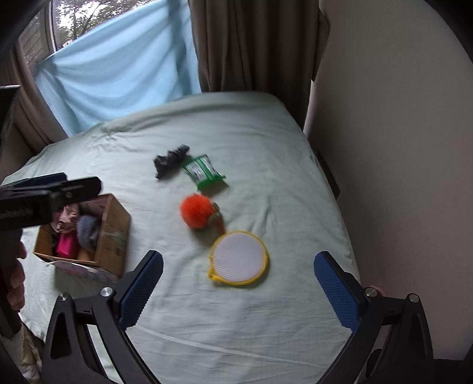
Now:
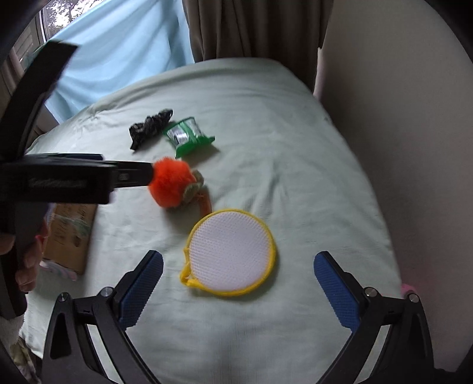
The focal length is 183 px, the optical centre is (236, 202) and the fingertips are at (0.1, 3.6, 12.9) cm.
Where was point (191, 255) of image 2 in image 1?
[214, 260]
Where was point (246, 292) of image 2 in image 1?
[249, 282]
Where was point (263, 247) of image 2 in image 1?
[260, 255]
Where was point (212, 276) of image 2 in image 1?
[229, 273]
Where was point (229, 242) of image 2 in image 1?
[239, 252]
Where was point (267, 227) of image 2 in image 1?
[262, 242]
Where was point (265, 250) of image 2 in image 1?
[261, 256]
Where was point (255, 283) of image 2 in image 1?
[255, 277]
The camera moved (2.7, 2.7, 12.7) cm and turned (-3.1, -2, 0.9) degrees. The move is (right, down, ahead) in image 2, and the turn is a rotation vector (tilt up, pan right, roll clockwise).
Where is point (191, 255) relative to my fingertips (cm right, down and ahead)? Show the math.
Match in image 1: (214, 260)
Lens distortion: small
Corrected for the turn = (214, 260) rotated by (3.1, 2, -0.9) degrees = (222, 249)
Disparity in x = 222 − 191 = 31 px
Pixels from centre = 222 − 236 = -14 px
Depth = (focal length × move right − pixels from centre × move ahead) ÷ disparity = (183 × 2.7 − (-14) × 12.7) ÷ 31 = (494.1 − (-177.8)) ÷ 31 = 671.9 ÷ 31 = 21.7 cm
Right of the camera ≈ -5.5 cm
Down from the camera ≈ 6.6 cm
Offset = (right, down, depth) − fingertips = (-5.5, 6.6, 21.7) − (0.1, 3.6, 12.9) = (-5.6, 3.0, 8.8) cm
Would the fingertips close on that exact spot? no
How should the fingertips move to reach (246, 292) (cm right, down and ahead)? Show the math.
Match in image 1: (249, 282)
Lens distortion: too large to triangulate
Estimated depth ≈ 18.4 cm
Right of the camera ≈ 1.1 cm
Down from the camera ≈ 9.9 cm
Offset = (right, down, depth) − fingertips = (1.1, 9.9, 18.4) − (0.1, 3.6, 12.9) = (1.0, 6.3, 5.5) cm
Would the fingertips close on that exact spot? no
